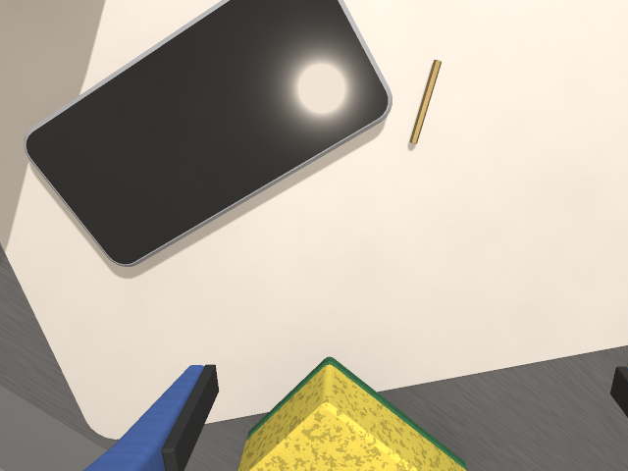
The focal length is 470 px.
What's the distance to the phone near (209, 121) from the camera position, in mm? Format: JSON
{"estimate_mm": 199}
What's the distance to the spot at (532, 434) from the camera position, in mm? Format: JSON
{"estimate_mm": 250}
What's the distance to the spot at (228, 413) from the camera position, in mm? Format: JSON
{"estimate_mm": 256}
What's the distance to the spot at (497, 145) from the camera position, in mm? Format: JSON
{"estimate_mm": 201}
What's the distance to the spot at (520, 364) from the camera position, in mm? Format: JSON
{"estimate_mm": 235}
What's the distance to the spot at (620, 332) from the camera position, in mm? Format: JSON
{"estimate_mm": 225}
Not the pixel distance, the real one: how far is the phone near (209, 121) from the spot at (324, 213), in mm? Format: JSON
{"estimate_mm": 64}
What's the z-distance of the spot at (233, 340) from the camera, in mm? Format: JSON
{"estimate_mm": 241}
